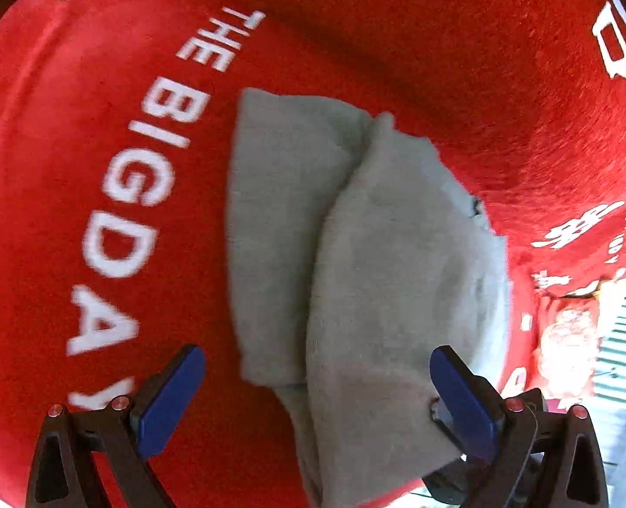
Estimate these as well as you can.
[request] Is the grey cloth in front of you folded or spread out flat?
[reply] Folded over
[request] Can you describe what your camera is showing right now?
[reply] A grey cloth lies on a red fabric surface printed with white lettering, with my two gripper fingers at the bottom of the view.
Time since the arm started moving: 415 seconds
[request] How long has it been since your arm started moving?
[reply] 415 seconds
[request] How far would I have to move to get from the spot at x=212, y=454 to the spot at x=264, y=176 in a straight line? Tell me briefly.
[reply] My estimate is 158 mm.
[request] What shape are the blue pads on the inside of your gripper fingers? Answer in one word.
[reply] Rectangular
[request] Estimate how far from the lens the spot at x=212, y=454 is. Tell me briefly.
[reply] I'd estimate 112 mm.
